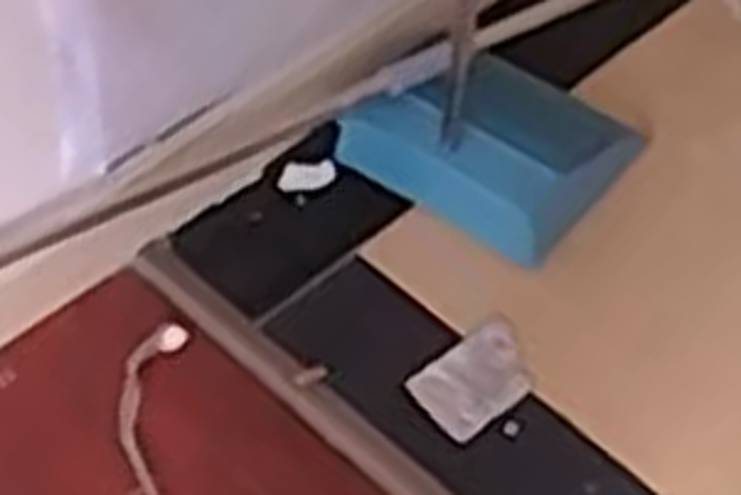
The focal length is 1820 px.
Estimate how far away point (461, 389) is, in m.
1.692
